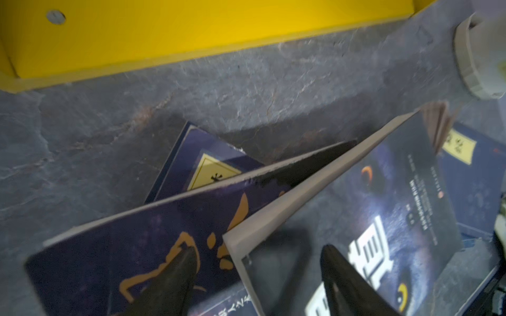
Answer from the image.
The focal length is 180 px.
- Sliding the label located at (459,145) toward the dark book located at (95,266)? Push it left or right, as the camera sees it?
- Left
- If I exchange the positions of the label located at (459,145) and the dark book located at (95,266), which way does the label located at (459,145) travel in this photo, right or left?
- Left
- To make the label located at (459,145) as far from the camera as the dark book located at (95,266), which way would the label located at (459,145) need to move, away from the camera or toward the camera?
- Toward the camera
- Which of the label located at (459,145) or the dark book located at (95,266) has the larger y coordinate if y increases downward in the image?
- The dark book
